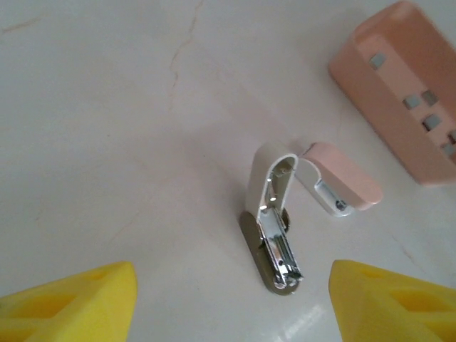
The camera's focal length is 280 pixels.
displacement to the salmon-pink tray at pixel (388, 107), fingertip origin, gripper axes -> 14 cm to the right, 1 cm up, 19 cm forward
